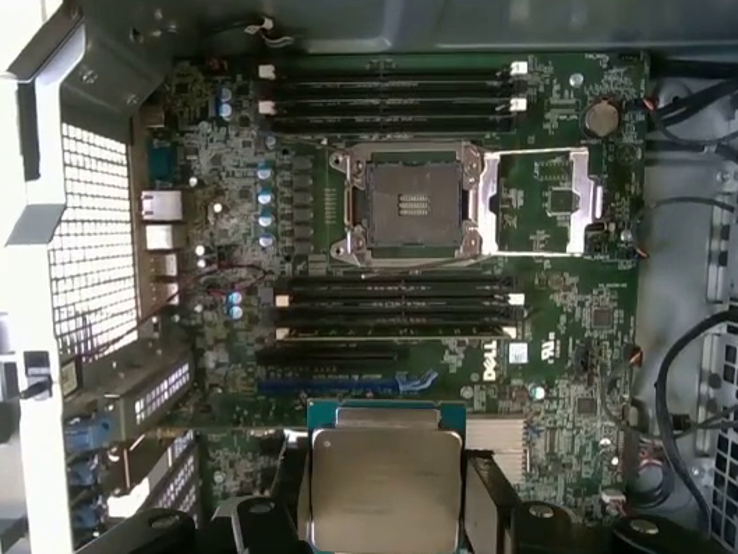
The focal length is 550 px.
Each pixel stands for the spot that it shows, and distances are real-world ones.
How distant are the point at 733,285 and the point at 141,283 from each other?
0.318 m

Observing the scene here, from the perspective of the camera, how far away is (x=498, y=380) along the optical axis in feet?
1.189

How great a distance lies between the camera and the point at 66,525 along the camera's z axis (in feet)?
0.686

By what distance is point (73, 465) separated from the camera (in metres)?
0.236

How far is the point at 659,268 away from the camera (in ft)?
1.227

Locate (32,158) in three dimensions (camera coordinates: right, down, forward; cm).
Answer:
(-13.1, -4.6, 21.0)

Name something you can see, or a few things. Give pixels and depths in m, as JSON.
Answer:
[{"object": "cpu", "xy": [385, 487], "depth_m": 0.158}]

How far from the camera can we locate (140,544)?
0.299 feet

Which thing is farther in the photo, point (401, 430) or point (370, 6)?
point (370, 6)

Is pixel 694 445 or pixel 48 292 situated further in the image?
pixel 694 445

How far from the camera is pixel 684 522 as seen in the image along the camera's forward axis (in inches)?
15.01

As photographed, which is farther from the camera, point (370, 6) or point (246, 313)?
point (246, 313)

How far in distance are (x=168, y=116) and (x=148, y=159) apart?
0.028m

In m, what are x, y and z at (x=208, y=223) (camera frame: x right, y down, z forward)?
(-0.102, -0.033, 0.346)

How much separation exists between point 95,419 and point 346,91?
0.231 m

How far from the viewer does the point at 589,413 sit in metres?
0.366

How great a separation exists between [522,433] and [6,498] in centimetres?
36.6

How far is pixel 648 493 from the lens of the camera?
1.231ft
